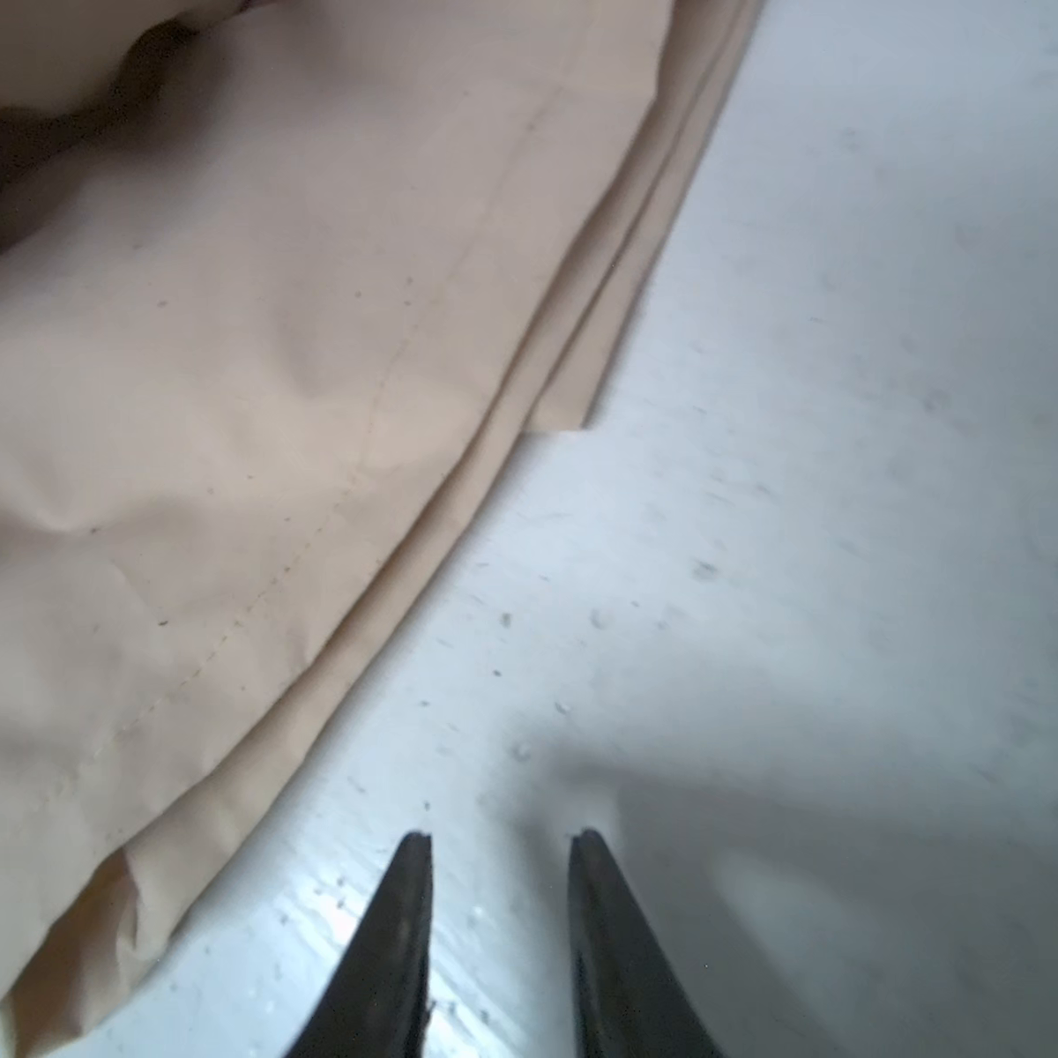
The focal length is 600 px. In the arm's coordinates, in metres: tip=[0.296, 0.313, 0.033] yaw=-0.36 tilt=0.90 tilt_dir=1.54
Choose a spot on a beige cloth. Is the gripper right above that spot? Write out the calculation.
Beige cloth: pixel (223, 394)
Where the gripper would land: (532, 844)
Error right in the picture ≈ -0.068 m
Error up in the picture ≈ 0.093 m
Picture right, in the arm's axes = (cos(yaw), sin(yaw)) = (cos(-0.36), sin(-0.36)) = (0.936, -0.352)
Picture up, in the arm's axes = (-sin(yaw), cos(yaw)) = (0.352, 0.936)
Move = error right * picture right + error up * picture up = -0.068 * (0.936, -0.352) + 0.093 * (0.352, 0.936) = (-0.031, 0.111) m
Target = tip + move = (0.296, 0.313) + (-0.031, 0.111) = (0.265, 0.424) m
Length of the move = sqrt((-0.031)^2 + 0.111^2) = 0.115 m
Lined up (within 0.02 m)? 0.115 >= 0.02, so no
